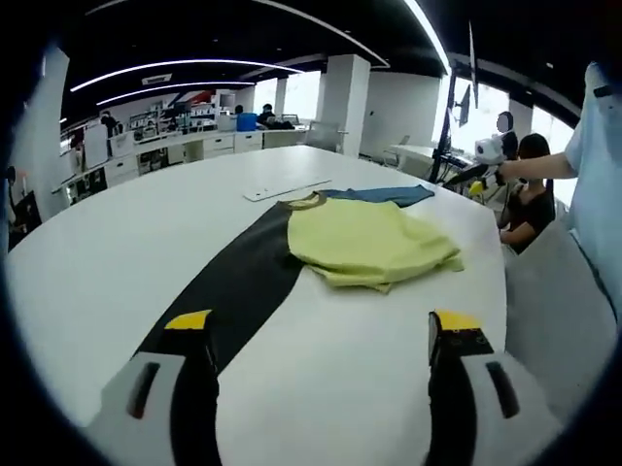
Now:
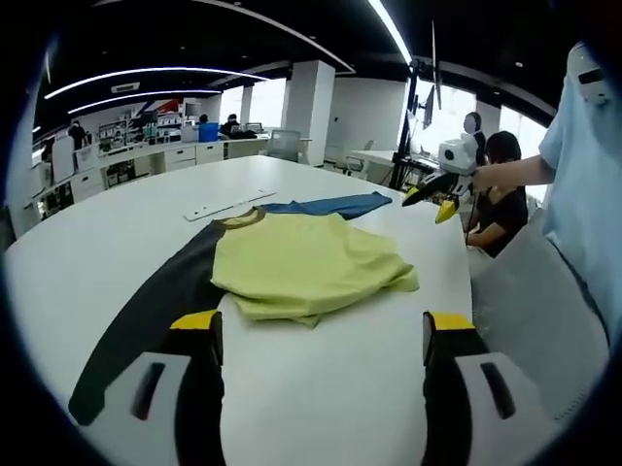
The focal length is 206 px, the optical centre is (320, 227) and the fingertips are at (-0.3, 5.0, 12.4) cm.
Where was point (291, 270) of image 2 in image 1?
[360, 246]
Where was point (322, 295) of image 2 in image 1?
[392, 267]
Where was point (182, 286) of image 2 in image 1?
[259, 258]
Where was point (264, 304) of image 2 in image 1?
[344, 273]
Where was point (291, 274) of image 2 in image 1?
[361, 249]
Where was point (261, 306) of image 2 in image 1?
[341, 274]
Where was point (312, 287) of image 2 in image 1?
[383, 260]
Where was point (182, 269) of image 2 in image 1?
[256, 243]
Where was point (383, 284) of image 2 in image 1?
[438, 262]
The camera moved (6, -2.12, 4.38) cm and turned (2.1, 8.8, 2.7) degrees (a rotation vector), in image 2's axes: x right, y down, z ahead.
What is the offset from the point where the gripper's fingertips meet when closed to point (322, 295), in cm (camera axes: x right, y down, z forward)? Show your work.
In image 1: (392, 267)
Lens distortion: too large to triangulate
Depth ≈ 23.3 cm
Right of the camera ≈ 0.2 cm
Down from the camera ≈ 8.0 cm
From the fingertips = (right, down, depth) − fingertips = (0.2, 8.0, 23.3) − (-0.3, 5.0, 12.4) = (0.5, 3.0, 10.9) cm
Between the fingers? no
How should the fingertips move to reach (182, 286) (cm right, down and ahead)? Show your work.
In image 1: (259, 258)
Lens distortion: too large to triangulate
Depth ≈ 22.7 cm
Right of the camera ≈ -19.1 cm
Down from the camera ≈ 8.2 cm
From the fingertips = (right, down, depth) − fingertips = (-19.1, 8.2, 22.7) − (-0.3, 5.0, 12.4) = (-18.8, 3.2, 10.3) cm
Between the fingers? no
